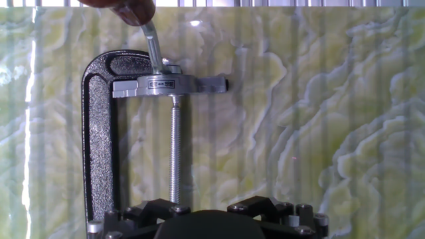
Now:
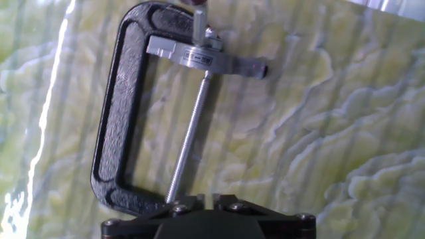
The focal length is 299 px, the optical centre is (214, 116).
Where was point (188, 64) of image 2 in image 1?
[155, 92]
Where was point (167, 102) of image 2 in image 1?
[144, 141]
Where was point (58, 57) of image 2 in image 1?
[28, 130]
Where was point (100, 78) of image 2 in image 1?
[74, 138]
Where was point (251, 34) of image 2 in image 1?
[204, 57]
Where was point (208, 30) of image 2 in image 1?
[164, 59]
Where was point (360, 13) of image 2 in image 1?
[292, 13]
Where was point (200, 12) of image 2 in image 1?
[151, 37]
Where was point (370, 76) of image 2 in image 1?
[319, 63]
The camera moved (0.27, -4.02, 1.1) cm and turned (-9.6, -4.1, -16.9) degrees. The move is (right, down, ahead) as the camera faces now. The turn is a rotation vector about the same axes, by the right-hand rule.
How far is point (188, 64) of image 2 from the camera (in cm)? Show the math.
In image 1: (155, 92)
Lens distortion: small
Without the rotation = (155, 92) rotated by (9.6, 4.1, 16.9) degrees = (192, 28)
Shift in y = 28 - 64 = -36 px
Pixels from centre = 28 - 116 = -88 px
Depth = (focal length · move down - pixels from centre · move ahead) / shift = (299 · (-4.02) - (-88) · 1.1) / (-36) = (-1201.98 - (-96.8)) / (-36) = -1105.18 / (-36) = 30.7 cm
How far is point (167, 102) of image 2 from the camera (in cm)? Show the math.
In image 1: (144, 141)
Lens distortion: small
Without the rotation = (144, 141) rotated by (9.6, 4.1, 16.9) degrees = (169, 73)
Shift in y = 73 - 102 = -29 px
Pixels from centre = 73 - 116 = -43 px
Depth = (focal length · move down - pixels from centre · move ahead) / shift = (299 · (-4.02) - (-43) · 1.1) / (-29) = (-1201.98 - (-47.3)) / (-29) = -1154.68 / (-29) = 39.8 cm
